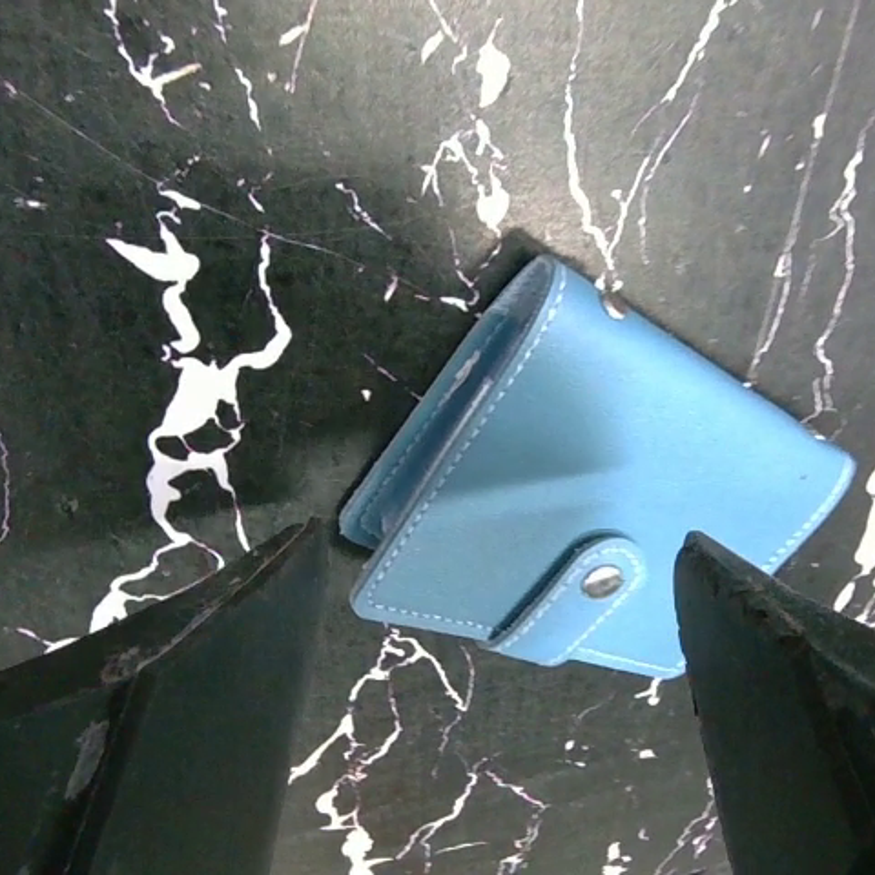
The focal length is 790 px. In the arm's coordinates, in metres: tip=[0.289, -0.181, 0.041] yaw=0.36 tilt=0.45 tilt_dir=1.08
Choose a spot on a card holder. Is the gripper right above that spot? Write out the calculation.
Card holder: pixel (582, 445)
Spot straight below the gripper: (475, 504)
Offset right in the image ≈ 0.023 m
Offset up in the image ≈ 0.010 m
Image right, in the arm's axes = (cos(yaw), sin(yaw)) = (cos(0.36), sin(0.36)) = (0.936, 0.352)
Image up, in the arm's axes = (-sin(yaw), cos(yaw)) = (-0.352, 0.936)
Move = offset right × image right + offset up × image up = 0.023 × (0.936, 0.352) + 0.010 × (-0.352, 0.936) = (0.018, 0.017) m
Target = tip + move = (0.289, -0.181) + (0.018, 0.017) = (0.307, -0.164) m
Length of the move = √(0.018² + 0.017²) = 0.025 m
Lined up (within 0.02 m)? 0.025 ≥ 0.02, so no
